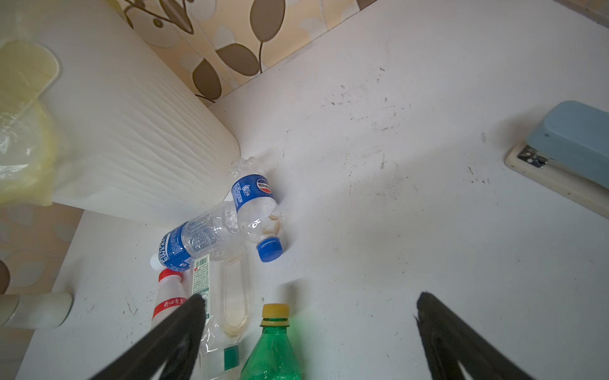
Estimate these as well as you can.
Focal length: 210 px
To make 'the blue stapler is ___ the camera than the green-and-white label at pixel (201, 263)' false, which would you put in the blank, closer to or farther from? farther from
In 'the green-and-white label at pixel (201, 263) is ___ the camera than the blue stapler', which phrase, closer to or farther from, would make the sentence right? farther from
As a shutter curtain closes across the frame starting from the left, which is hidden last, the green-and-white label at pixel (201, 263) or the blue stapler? the blue stapler
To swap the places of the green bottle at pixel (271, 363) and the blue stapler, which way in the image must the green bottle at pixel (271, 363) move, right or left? right
